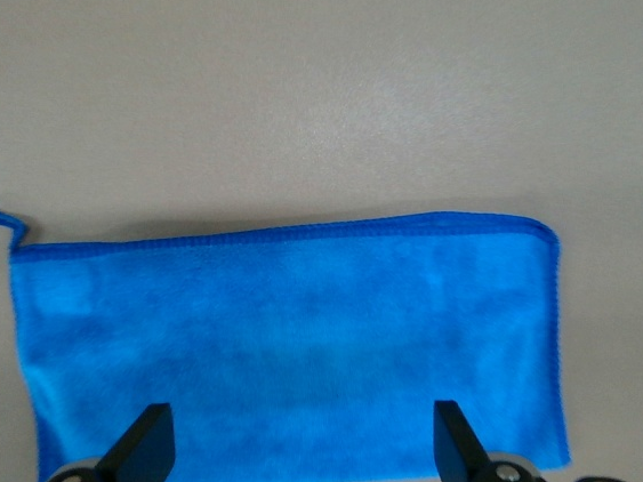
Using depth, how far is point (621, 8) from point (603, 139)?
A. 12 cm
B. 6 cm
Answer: B.
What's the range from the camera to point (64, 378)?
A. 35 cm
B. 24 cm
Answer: B.
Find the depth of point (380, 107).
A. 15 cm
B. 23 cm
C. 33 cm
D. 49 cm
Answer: B.
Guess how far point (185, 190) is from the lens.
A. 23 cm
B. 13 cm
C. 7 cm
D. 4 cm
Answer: A.
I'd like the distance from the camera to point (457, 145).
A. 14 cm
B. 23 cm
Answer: B.
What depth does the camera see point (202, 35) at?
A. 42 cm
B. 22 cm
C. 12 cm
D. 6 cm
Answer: B.
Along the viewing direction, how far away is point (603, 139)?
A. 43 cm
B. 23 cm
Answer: B.
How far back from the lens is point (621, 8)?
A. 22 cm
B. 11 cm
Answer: A.
